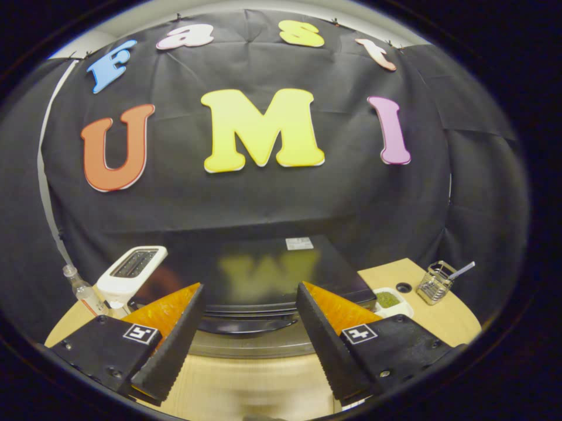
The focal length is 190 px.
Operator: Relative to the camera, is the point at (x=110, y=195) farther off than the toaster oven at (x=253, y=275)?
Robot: Yes.
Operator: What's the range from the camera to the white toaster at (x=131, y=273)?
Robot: Approx. 266 millimetres.
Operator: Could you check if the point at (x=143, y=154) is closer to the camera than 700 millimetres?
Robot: Yes.
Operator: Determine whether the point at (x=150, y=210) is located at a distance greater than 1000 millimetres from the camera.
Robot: No.
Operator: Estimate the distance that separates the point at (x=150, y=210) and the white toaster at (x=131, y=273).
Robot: Approx. 266 millimetres.
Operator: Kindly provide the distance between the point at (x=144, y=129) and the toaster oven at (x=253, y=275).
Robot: Approx. 564 millimetres.
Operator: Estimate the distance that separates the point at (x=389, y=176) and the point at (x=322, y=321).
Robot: Approx. 651 millimetres.
